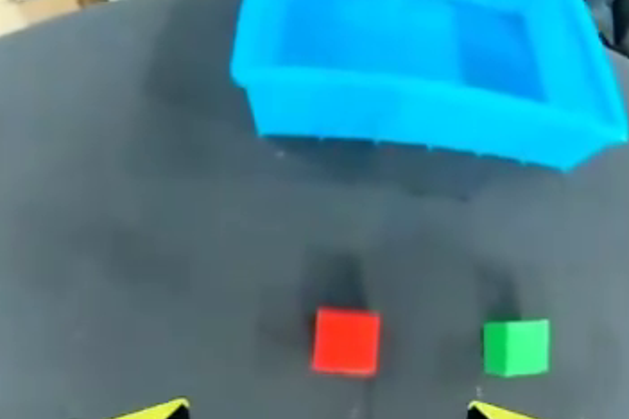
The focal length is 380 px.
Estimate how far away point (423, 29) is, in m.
0.240
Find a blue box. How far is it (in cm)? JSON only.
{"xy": [396, 31], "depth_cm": 23.8}
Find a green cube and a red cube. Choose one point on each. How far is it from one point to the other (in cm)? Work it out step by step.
Green cube: at (516, 348), depth ≈ 18.6 cm
Red cube: at (344, 350), depth ≈ 18.0 cm
Gap across the image ≈ 9.5 cm
Depth gap = 18.6 - 18.0 = 0.6 cm
Total distance = sqrt(gap across the image^2 + depth gap^2) = sqrt(9.5^2 + 0.6^2) = 9.5 cm
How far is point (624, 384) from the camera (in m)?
0.215
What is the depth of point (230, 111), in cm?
22.5
